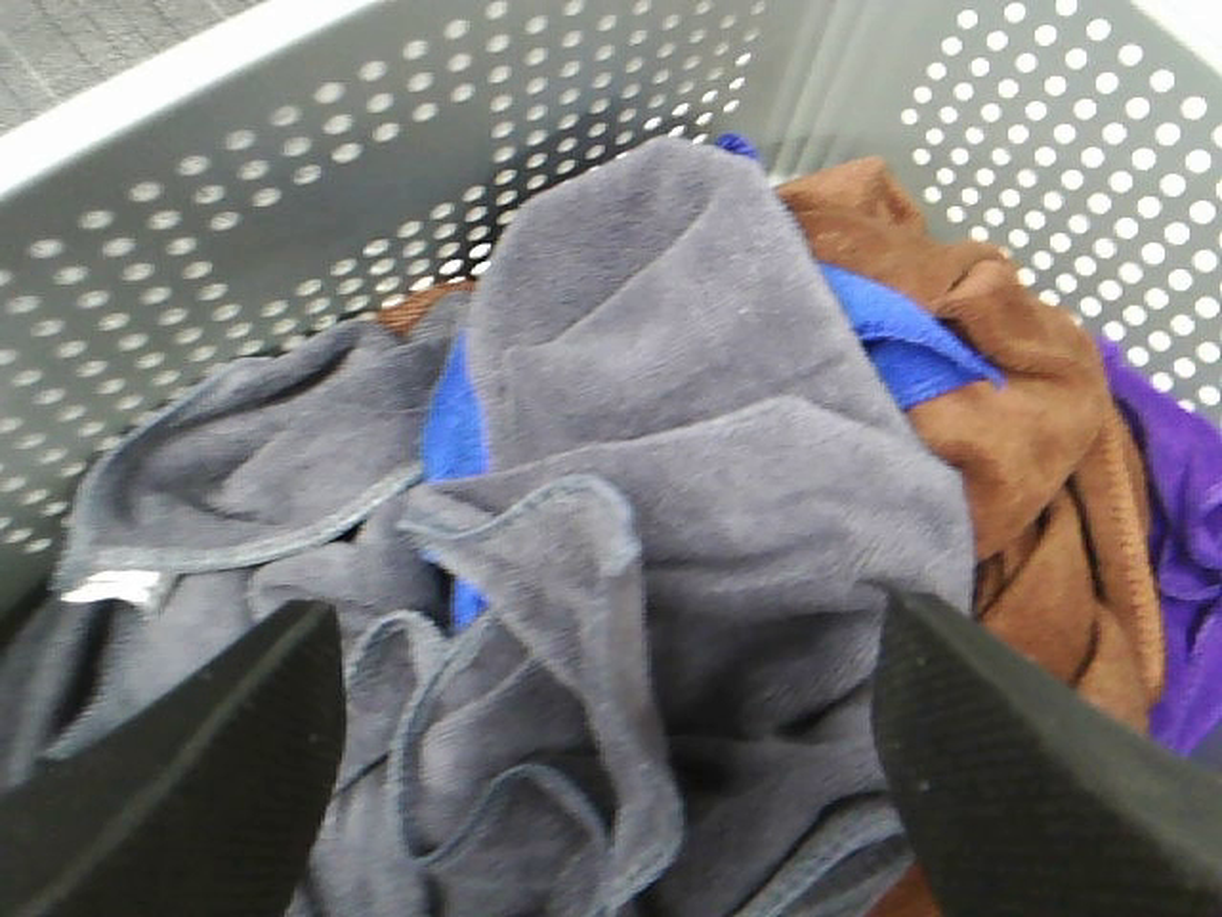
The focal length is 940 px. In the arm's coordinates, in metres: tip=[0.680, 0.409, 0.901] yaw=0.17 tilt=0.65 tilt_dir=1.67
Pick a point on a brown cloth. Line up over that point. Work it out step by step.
Brown cloth: at (1041, 447)
Spot straight below the gripper: (573, 676)
Gap right in the image ≈ 0.117 m
Gap up in the image ≈ 0.057 m
Image right, in the arm's axes = (cos(yaw), sin(yaw)) = (cos(0.17), sin(0.17)) = (0.986, 0.169)
Image up, in the arm's axes = (-sin(yaw), cos(yaw)) = (-0.169, 0.986)
Move = gap right × image right + gap up × image up = 0.117 × (0.986, 0.169) + 0.057 × (-0.169, 0.986) = (0.106, 0.076) m
Goal = tip + move = (0.680, 0.409) + (0.106, 0.076) = (0.786, 0.485) m
Distance to move = √(0.106² + 0.076²) = 0.130 m
Lined up to begin with (within 0.02 m)? 0.130 ≥ 0.02, so no
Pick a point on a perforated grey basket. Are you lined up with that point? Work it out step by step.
Perforated grey basket: at (316, 161)
Spot straight below the gripper: (573, 676)
Gap right in the image ≈ -0.060 m
Gap up in the image ≈ 0.108 m
Image right, in the arm's axes = (cos(yaw), sin(yaw)) = (cos(0.17), sin(0.17)) = (0.986, 0.169)
Image up, in the arm's axes = (-sin(yaw), cos(yaw)) = (-0.169, 0.986)
Move = gap right × image right + gap up × image up = -0.060 × (0.986, 0.169) + 0.108 × (-0.169, 0.986) = (-0.077, 0.096) m
Goal = tip + move = (0.680, 0.409) + (-0.077, 0.096) = (0.603, 0.505) m
Distance to move = √((-0.077)² + 0.096²) = 0.123 m
Lined up (within 0.02 m)? 0.123 ≥ 0.02, so no
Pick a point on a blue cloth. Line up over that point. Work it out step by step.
Blue cloth: at (451, 444)
Spot straight below the gripper: (573, 676)
Gap right in the image ≈ -0.031 m
Gap up in the image ≈ 0.057 m
Image right, in the arm's axes = (cos(yaw), sin(yaw)) = (cos(0.17), sin(0.17)) = (0.986, 0.169)
Image up, in the arm's axes = (-sin(yaw), cos(yaw)) = (-0.169, 0.986)
Move = gap right × image right + gap up × image up = -0.031 × (0.986, 0.169) + 0.057 × (-0.169, 0.986) = (-0.040, 0.051) m
Goal = tip + move = (0.680, 0.409) + (-0.040, 0.051) = (0.640, 0.460) m
Distance to move = √((-0.040)² + 0.051²) = 0.065 m
Lined up to begin with (within 0.02 m)? 0.065 ≥ 0.02, so no
